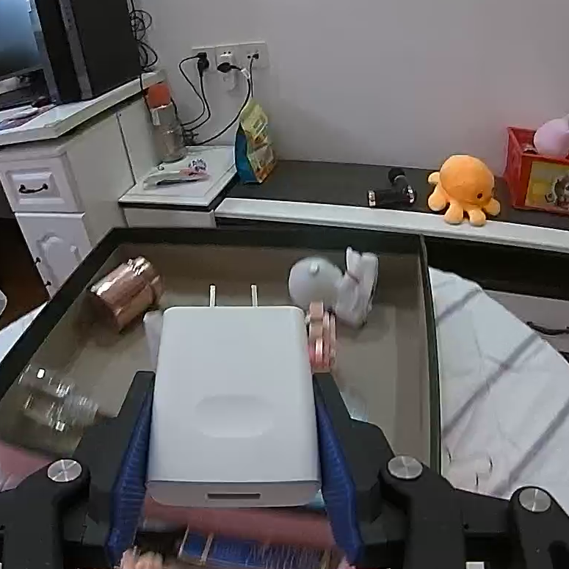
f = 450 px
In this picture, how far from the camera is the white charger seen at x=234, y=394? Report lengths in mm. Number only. 107
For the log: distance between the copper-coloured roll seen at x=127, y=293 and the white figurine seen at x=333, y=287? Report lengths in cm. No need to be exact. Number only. 16
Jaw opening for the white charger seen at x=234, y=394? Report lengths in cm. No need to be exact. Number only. 4
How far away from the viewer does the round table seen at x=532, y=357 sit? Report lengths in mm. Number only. 278
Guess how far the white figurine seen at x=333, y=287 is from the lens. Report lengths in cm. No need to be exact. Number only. 33
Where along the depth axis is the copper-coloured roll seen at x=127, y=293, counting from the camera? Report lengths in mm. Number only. 360
